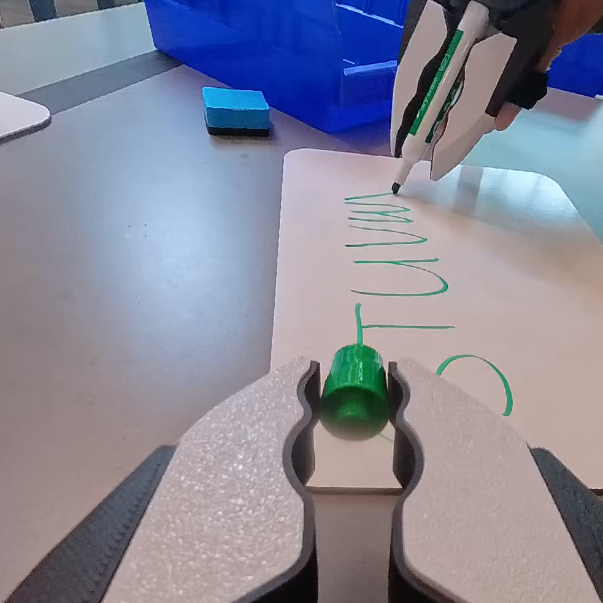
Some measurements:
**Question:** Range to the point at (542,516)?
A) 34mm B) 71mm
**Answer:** B)

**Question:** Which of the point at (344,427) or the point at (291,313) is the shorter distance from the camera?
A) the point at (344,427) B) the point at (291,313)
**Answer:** A)

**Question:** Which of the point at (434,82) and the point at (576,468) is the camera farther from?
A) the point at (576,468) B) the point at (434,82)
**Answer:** B)

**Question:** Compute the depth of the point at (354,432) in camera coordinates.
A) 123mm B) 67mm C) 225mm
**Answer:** A)

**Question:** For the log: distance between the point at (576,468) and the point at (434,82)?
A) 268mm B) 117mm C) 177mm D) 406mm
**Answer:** A)

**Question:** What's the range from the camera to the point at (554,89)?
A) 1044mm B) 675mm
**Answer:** B)

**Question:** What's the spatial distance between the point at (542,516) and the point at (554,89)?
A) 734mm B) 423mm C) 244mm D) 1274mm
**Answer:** A)

